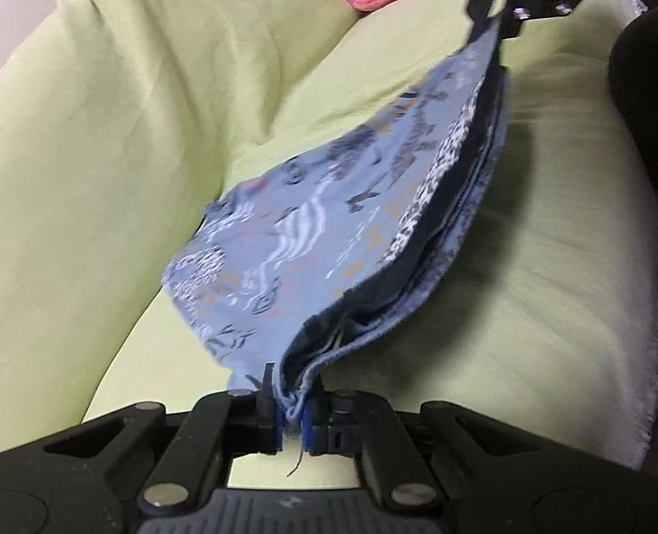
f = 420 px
The distance from the camera to the lime-green covered sofa located at (84, 181) is 524 millimeters.
From the lens, pixel (135, 471) is about 68 millimeters away.
Straight-line distance, the lime-green covered sofa located at (84, 181) to the green sofa located at (44, 164): 67 millimeters.
